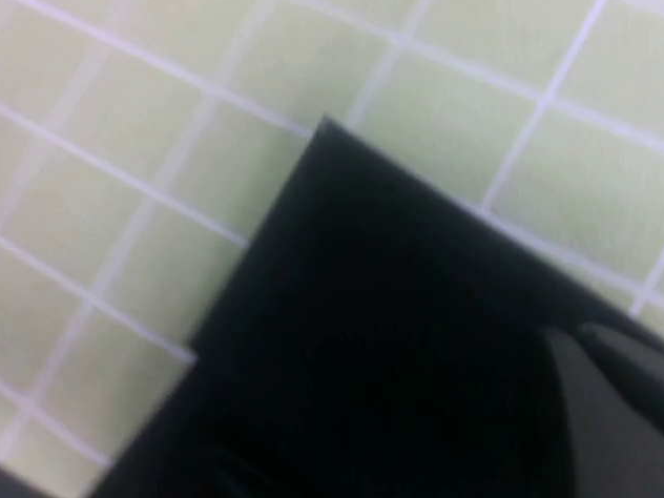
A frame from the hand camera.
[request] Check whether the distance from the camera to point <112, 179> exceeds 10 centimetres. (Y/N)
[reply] Y
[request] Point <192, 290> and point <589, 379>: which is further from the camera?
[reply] Point <192, 290>
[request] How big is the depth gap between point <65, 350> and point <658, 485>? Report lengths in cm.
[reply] 15.2 centimetres
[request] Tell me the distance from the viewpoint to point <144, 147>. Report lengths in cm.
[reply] 22.9 centimetres
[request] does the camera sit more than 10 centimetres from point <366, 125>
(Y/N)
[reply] Y
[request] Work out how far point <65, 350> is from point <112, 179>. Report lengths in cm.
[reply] 6.2 centimetres
